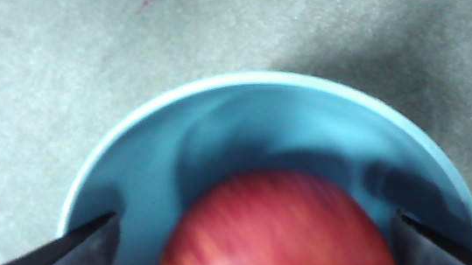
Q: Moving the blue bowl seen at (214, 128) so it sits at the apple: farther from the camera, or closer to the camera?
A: closer
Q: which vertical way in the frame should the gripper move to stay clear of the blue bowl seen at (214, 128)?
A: down
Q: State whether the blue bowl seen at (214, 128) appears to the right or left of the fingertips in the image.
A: left
